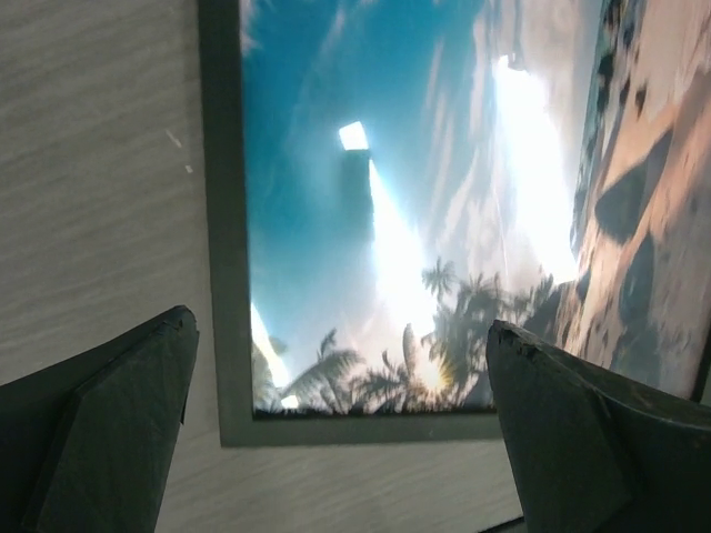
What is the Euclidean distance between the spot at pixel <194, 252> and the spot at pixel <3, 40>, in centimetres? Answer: About 14.0 centimetres, straight-line.
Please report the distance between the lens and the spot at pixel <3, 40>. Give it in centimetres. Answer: Depth: 23.7 centimetres.
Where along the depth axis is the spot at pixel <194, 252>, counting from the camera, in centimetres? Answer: About 27.7 centimetres from the camera.
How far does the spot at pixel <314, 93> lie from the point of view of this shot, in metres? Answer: The spot at pixel <314, 93> sits about 0.253 metres away.
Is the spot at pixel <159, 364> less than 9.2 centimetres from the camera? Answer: no
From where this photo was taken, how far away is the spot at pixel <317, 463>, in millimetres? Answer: Close to 326 millimetres.
